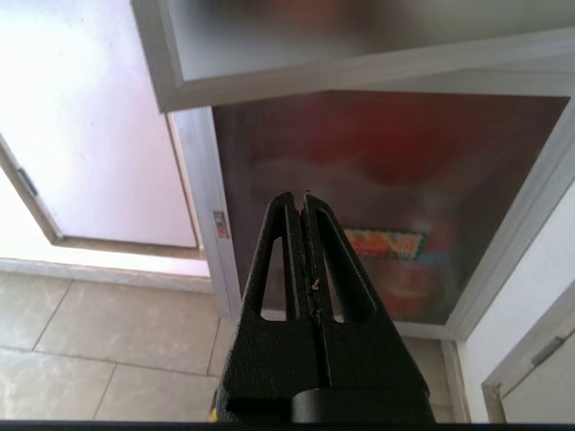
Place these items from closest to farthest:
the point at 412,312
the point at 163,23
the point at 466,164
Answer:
the point at 163,23
the point at 466,164
the point at 412,312

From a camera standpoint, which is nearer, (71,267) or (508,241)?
(508,241)

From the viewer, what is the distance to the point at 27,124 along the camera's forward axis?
39.20 inches

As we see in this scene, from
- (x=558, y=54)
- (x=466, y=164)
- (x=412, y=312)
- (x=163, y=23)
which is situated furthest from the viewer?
(x=412, y=312)

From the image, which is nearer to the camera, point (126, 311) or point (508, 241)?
point (508, 241)

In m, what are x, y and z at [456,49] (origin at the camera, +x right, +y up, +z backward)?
(0.203, 0.200, -0.476)

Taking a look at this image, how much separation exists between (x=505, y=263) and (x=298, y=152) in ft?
1.689

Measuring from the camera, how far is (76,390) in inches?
44.62

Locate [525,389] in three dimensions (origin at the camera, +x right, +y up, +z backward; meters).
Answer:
(0.506, -0.372, -0.848)

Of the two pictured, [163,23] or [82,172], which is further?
[82,172]

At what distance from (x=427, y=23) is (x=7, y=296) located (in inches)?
61.78

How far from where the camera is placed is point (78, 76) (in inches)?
34.79

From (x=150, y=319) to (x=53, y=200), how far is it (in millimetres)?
502

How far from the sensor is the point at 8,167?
108.9cm

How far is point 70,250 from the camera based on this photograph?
1305 millimetres

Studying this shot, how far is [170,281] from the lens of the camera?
4.444ft

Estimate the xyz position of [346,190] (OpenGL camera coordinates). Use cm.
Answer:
(11.3, 4.8, -76.3)

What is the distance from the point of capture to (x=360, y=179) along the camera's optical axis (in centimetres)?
74.2

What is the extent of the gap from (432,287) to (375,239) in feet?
0.731

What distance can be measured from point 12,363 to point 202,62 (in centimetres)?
127.4

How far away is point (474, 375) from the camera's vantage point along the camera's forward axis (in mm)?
1028

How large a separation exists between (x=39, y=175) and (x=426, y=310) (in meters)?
1.164

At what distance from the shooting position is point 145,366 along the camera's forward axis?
3.894ft
